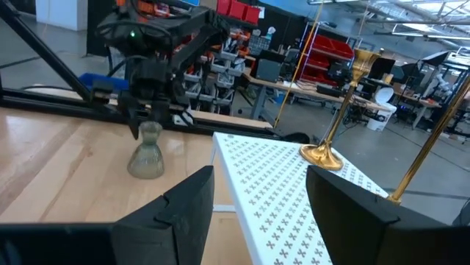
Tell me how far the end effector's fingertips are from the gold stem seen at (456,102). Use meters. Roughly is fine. 0.20 m
